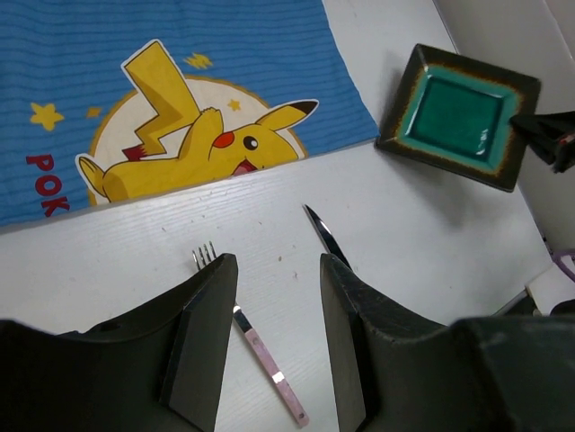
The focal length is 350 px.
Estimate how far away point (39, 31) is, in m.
0.336
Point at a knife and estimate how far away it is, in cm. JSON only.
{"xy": [326, 236], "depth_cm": 43.9}
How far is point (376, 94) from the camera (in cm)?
56.3
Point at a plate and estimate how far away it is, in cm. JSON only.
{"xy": [455, 103], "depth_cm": 53.5}
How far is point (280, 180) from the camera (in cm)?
43.2
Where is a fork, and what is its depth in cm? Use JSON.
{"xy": [254, 341], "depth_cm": 35.5}
